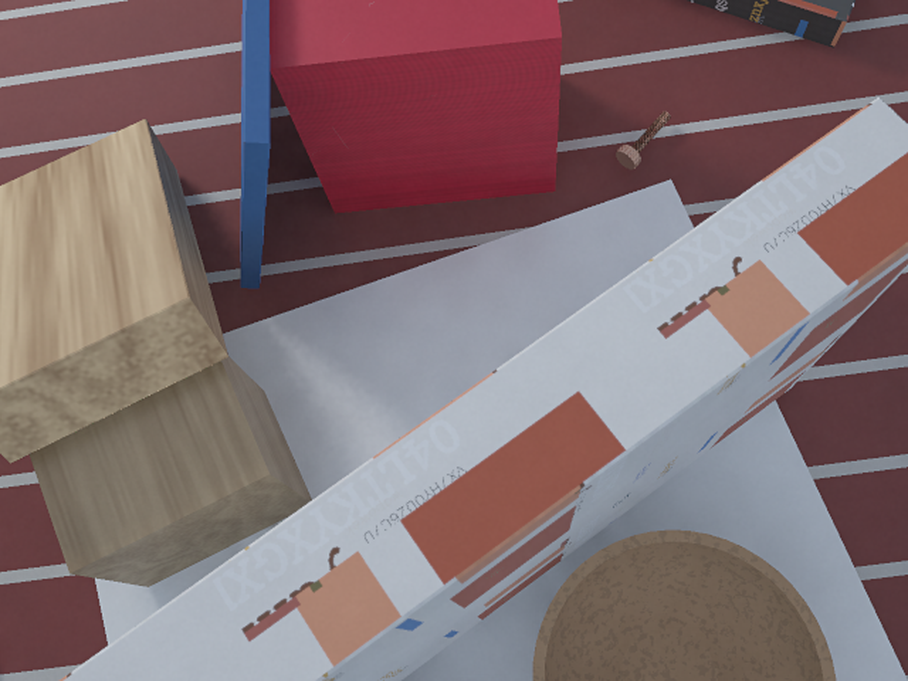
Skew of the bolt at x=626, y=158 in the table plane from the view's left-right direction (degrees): 48
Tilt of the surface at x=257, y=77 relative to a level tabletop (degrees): 17
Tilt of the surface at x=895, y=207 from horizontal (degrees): 0
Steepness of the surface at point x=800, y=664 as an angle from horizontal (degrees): 60
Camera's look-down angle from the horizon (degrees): 71
